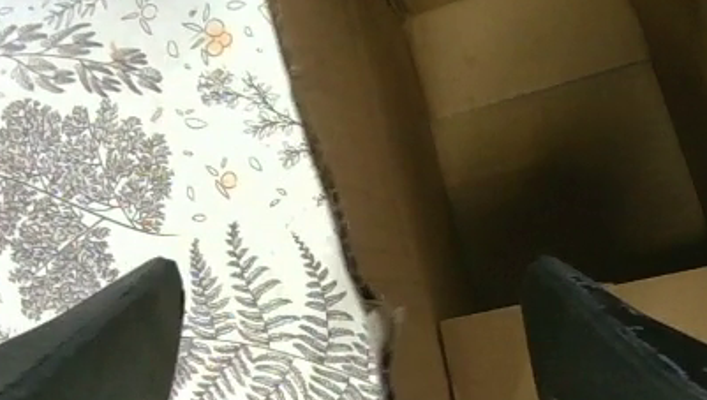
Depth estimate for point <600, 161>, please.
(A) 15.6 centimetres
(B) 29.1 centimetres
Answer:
(B) 29.1 centimetres
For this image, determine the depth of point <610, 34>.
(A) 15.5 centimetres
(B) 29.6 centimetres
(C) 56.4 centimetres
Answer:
(B) 29.6 centimetres
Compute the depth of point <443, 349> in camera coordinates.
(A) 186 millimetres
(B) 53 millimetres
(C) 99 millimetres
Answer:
(A) 186 millimetres
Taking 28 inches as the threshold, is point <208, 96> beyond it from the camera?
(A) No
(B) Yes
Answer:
(A) No
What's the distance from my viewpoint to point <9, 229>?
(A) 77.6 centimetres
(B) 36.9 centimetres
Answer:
(B) 36.9 centimetres
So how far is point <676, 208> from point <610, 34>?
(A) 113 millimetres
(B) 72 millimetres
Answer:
(B) 72 millimetres
